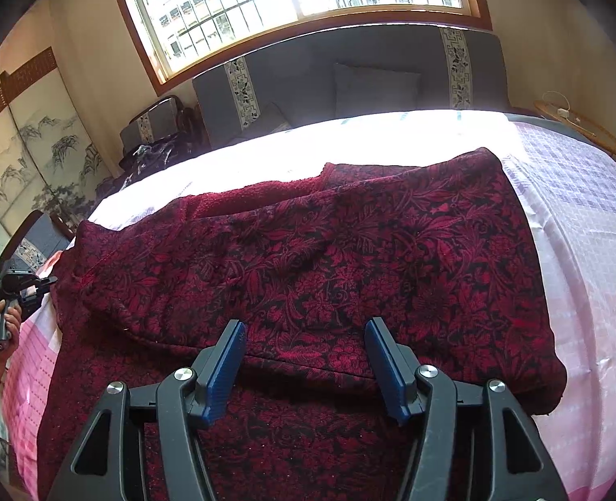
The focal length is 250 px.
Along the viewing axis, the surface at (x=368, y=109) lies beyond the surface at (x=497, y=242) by 0.742 meters.
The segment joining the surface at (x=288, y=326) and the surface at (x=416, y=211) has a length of 0.105 meters.
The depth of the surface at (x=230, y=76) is 0.953 meters.
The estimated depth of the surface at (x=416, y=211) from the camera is 0.147 meters.
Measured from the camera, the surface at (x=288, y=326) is 0.132 meters away.
